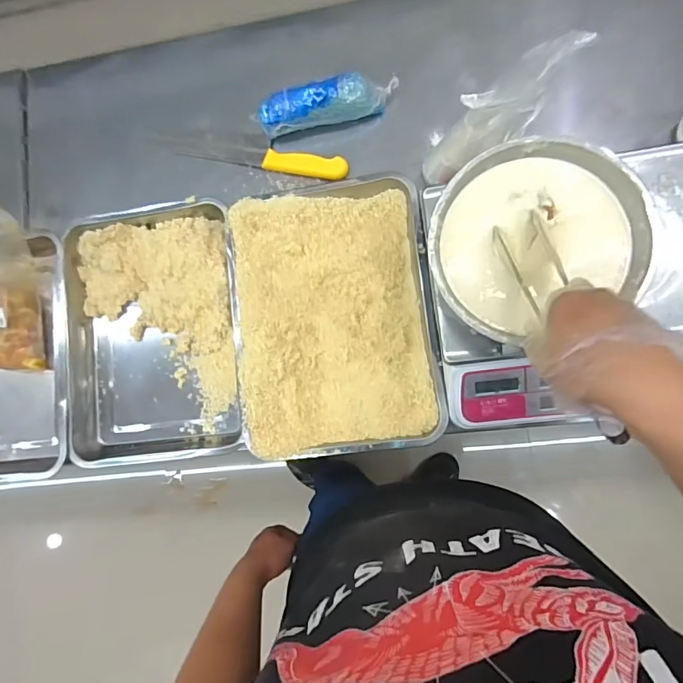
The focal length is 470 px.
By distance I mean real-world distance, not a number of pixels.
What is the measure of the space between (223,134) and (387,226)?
1.017 feet

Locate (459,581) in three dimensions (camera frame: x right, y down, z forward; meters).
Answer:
(0.079, 0.161, 0.319)

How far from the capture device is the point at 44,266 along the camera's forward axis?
79.4 centimetres

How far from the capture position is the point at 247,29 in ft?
2.477

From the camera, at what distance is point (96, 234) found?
75.0 cm

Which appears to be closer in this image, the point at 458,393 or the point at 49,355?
the point at 458,393

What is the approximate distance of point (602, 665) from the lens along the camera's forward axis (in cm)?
21.8

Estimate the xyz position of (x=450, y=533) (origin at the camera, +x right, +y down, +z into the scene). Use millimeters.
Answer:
(94, 165, 408)

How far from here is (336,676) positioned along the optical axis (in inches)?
10.56

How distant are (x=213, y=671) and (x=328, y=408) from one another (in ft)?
1.106

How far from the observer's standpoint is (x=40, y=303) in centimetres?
78.7

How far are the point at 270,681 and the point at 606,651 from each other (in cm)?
19.0

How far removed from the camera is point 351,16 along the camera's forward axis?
2.527 feet

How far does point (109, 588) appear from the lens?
1926mm

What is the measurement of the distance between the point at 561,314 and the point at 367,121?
0.506 meters

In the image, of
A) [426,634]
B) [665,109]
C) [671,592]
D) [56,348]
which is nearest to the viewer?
[426,634]

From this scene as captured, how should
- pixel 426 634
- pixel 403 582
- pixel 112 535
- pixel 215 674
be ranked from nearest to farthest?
pixel 426 634, pixel 403 582, pixel 215 674, pixel 112 535

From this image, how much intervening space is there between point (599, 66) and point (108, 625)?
2362 mm

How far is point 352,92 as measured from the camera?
0.687m

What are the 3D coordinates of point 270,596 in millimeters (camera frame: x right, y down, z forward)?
(-99, 352, 655)

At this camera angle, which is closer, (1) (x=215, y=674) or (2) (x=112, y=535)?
(1) (x=215, y=674)

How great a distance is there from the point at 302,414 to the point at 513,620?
44.7 centimetres

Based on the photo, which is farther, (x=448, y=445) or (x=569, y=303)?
(x=448, y=445)
